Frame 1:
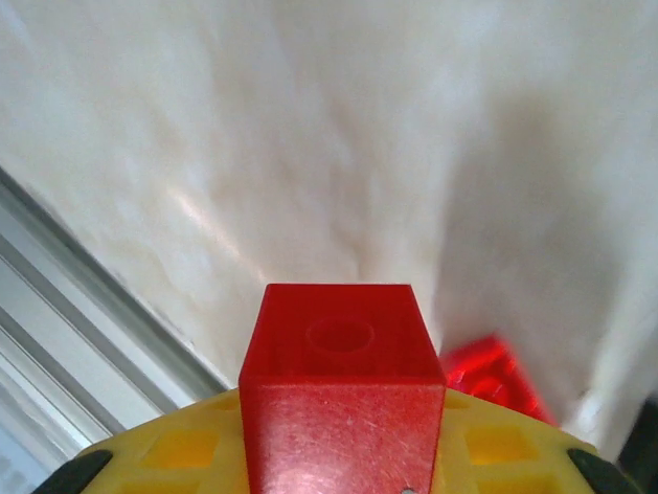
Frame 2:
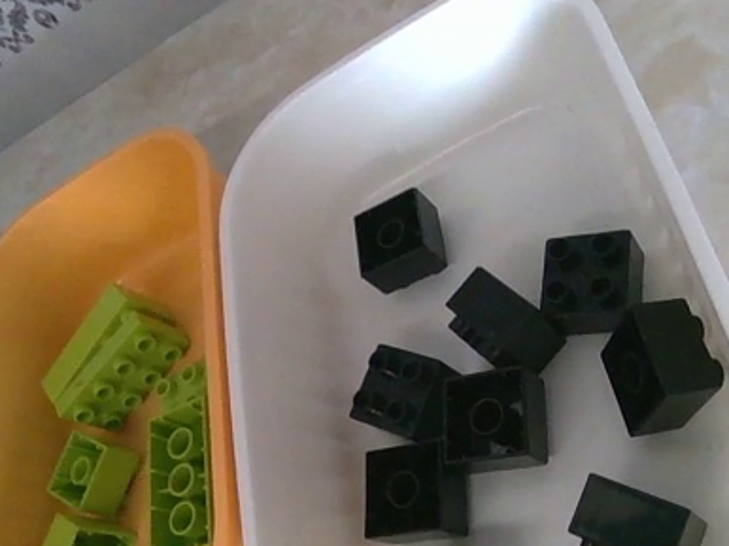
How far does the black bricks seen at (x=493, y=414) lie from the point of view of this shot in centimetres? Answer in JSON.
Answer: {"estimate_cm": 24.9}
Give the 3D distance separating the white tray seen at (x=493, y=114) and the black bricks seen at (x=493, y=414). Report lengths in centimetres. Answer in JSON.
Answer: {"estimate_cm": 13.8}
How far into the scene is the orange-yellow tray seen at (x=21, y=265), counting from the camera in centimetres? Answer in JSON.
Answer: {"estimate_cm": 40.8}
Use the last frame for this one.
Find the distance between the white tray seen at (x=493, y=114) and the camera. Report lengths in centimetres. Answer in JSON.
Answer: {"estimate_cm": 32.2}
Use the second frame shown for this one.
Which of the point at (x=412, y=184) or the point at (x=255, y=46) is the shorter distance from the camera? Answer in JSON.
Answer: {"estimate": "point at (x=412, y=184)"}
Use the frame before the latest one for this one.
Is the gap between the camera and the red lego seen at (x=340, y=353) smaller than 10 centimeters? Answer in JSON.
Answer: {"estimate": true}
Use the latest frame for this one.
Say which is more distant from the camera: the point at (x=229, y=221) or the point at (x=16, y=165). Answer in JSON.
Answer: {"estimate": "point at (x=16, y=165)"}
